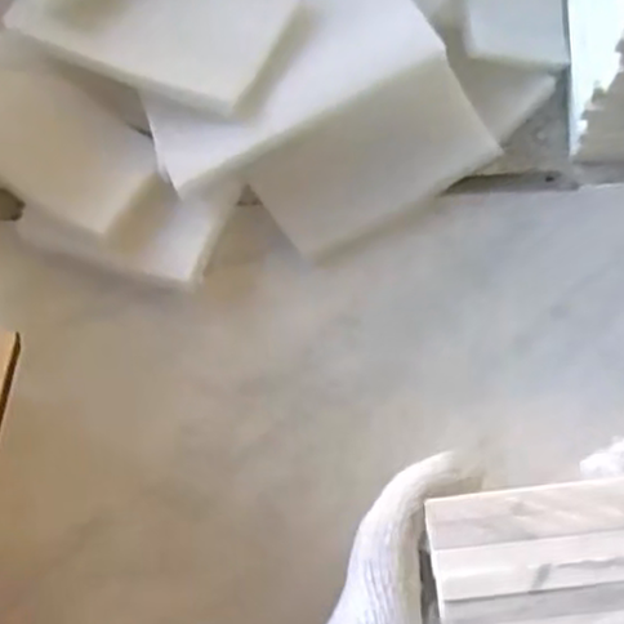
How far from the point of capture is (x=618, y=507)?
0.349 m

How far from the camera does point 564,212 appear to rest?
49.0 centimetres

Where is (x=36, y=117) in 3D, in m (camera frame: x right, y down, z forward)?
(-0.140, -0.098, 0.490)

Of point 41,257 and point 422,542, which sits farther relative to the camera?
point 41,257

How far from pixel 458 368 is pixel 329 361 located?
2.60 inches

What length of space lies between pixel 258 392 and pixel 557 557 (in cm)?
18.7

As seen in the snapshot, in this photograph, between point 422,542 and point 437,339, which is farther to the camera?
point 437,339

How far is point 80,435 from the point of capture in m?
0.474

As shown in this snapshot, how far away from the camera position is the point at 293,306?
0.487 metres

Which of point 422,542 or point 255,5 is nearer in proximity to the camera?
point 422,542

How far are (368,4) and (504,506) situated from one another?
0.259 metres

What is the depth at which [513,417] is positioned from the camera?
463 millimetres

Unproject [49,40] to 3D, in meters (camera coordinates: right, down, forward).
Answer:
(-0.133, -0.137, 0.493)

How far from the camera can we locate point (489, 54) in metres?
0.498

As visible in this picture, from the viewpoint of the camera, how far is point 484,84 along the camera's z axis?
1.640ft

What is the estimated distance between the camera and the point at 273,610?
44.2 cm

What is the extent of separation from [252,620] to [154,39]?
29.4 centimetres

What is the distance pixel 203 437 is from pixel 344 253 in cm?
12.1

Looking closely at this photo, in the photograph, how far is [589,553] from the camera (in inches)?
13.63

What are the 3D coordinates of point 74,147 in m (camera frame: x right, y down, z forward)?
(-0.121, -0.083, 0.489)

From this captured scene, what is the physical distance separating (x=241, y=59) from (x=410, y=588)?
270 millimetres
